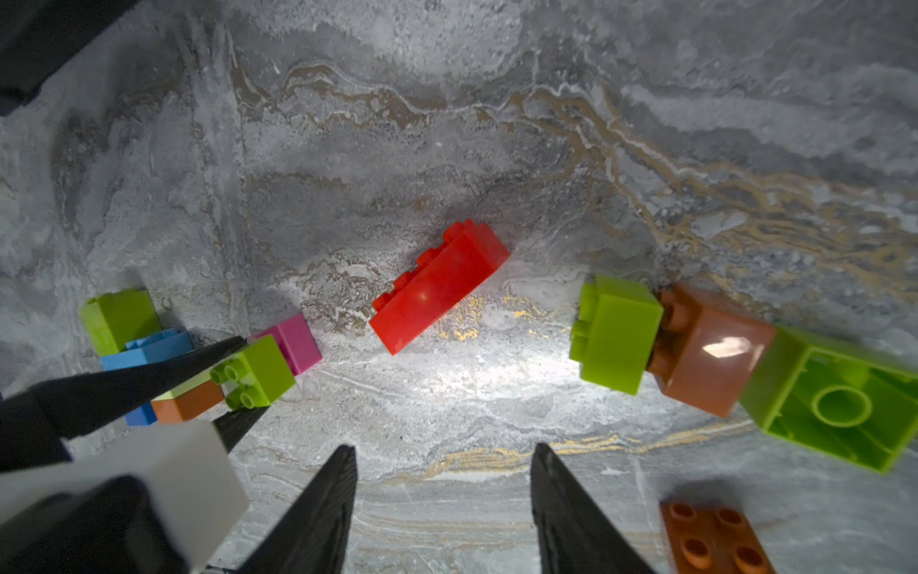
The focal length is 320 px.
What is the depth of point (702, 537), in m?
0.13
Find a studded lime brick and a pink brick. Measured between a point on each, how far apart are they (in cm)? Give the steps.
Studded lime brick: at (256, 367), depth ≈ 18.0 cm
Pink brick: at (291, 331), depth ≈ 20.0 cm
Offset across the image ≈ 1.9 cm
Depth offset = 20.0 − 18.0 = 2.0 cm
Total distance = √(offset across the image² + depth offset²) = √(1.9² + 2.0²) = 2.8 cm
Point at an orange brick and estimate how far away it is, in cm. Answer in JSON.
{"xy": [180, 409], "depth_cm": 22.7}
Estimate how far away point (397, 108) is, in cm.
15.4
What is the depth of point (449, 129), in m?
0.15
